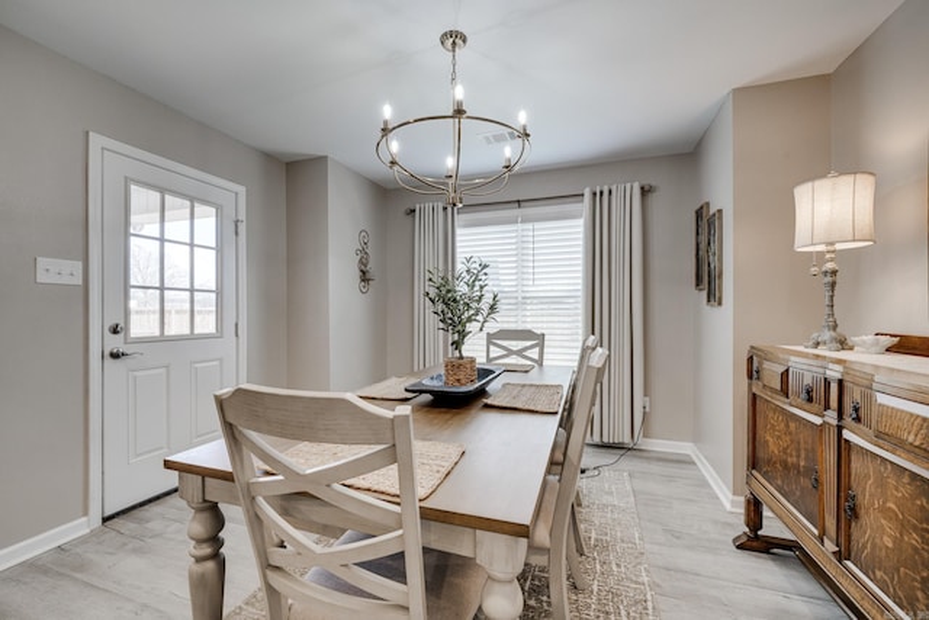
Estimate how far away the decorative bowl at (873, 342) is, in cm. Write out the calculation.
Opposite edges: (849, 340), (898, 340)
Physical size ≈ 19.5 cm
Size in the image = 898 − 849 = 49 px
Focal length ≈ 410 px
Distance from the camera = focal length × physical size / size in the image = 410 × 19.5 / 49 = 163.2 cm
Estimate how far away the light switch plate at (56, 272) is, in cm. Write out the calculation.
Opposite edges: (35, 270), (83, 272)
Physical size ≈ 24.4 cm
Size in the image = √((83 − 35)² + (272 − 270)²) = 48 px
Distance from the camera = focal length × physical size / size in the image = 410 × 24.4 / 48 = 208.4 cm
